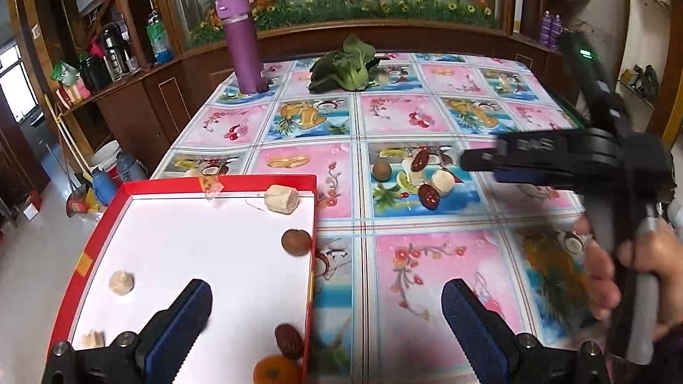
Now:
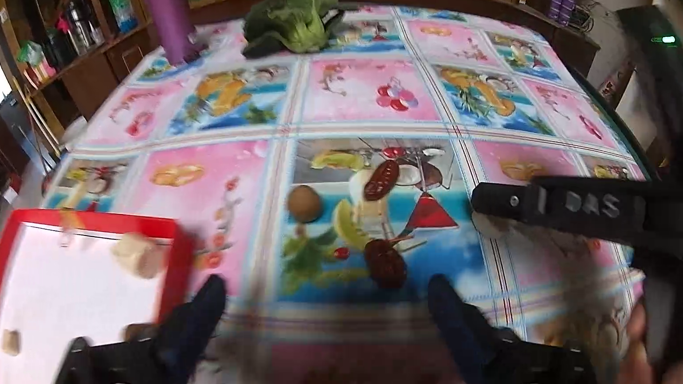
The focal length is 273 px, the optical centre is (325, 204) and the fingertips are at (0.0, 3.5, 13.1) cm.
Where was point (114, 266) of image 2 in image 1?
[252, 211]
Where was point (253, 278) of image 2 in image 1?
[358, 208]
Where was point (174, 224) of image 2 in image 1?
[313, 178]
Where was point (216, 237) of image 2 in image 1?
[330, 191]
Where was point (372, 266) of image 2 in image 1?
[422, 198]
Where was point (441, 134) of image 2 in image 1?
[450, 139]
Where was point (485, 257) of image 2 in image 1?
[481, 197]
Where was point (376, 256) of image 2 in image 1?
[423, 192]
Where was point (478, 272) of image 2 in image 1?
[477, 203]
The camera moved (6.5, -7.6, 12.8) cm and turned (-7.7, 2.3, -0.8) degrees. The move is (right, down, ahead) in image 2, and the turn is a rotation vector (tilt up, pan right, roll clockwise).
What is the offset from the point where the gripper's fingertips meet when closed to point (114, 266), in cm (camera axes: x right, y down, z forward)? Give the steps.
Match in image 1: (252, 211)
Lens distortion: too large to triangulate
Depth ≈ 14.9 cm
Right of the camera ≈ -15.1 cm
Down from the camera ≈ 4.4 cm
From the fingertips = (right, down, depth) - fingertips = (-15.1, 4.4, 14.9) - (0.0, 3.5, 13.1) = (-15.1, 0.9, 1.8) cm
Is that point where the fingertips would close? no
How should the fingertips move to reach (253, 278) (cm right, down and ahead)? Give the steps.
Match in image 1: (358, 208)
Lens distortion: small
Without the rotation = (358, 208) rotated by (7.7, -2.3, 0.8) degrees = (347, 172)
Parallax in y = 172 - 278 = -106 px
Pixels from centre = 172 - 204 = -32 px
Depth = (focal length * move down - pixels from centre * move ahead) / parallax = (273 * (-7.6) - (-32) * 12.8) / (-106) = (-2074.8 - (-409.6)) / (-106) = -1665.2 / (-106) = 15.7 cm
Right of the camera ≈ -4.4 cm
Down from the camera ≈ 4.5 cm
From the fingertips = (right, down, depth) - fingertips = (-4.4, 4.5, 15.7) - (0.0, 3.5, 13.1) = (-4.4, 1.0, 2.6) cm
Is that point where the fingertips would close? no
